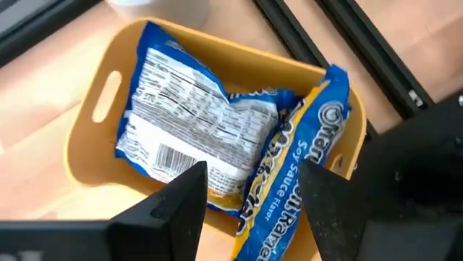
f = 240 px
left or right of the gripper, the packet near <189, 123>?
left
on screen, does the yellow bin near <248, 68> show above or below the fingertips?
above
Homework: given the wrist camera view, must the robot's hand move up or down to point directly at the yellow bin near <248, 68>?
up
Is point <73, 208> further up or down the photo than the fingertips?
down
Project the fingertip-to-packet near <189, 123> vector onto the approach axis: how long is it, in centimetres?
approximately 6.3 cm
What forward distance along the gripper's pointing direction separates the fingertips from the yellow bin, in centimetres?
approximately 10.3 cm
